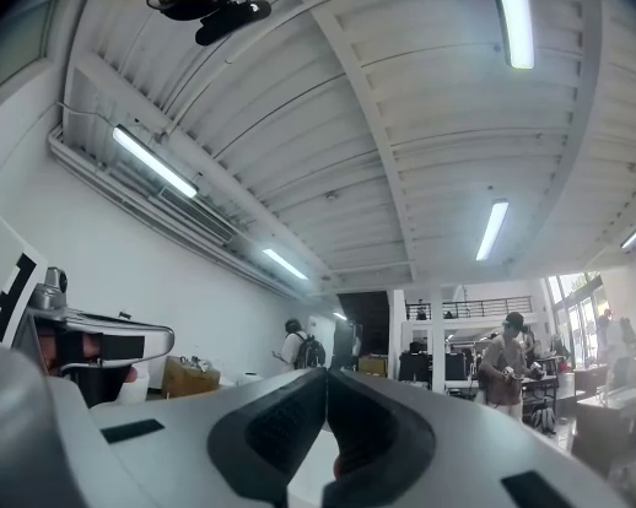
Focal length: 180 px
depth of the spot at (360, 365) = 3.08 m
depth of the spot at (344, 113) = 1.33 m
depth of the spot at (368, 369) = 2.93 m
depth of the spot at (230, 152) = 1.76 m
depth of the spot at (244, 254) = 3.61 m
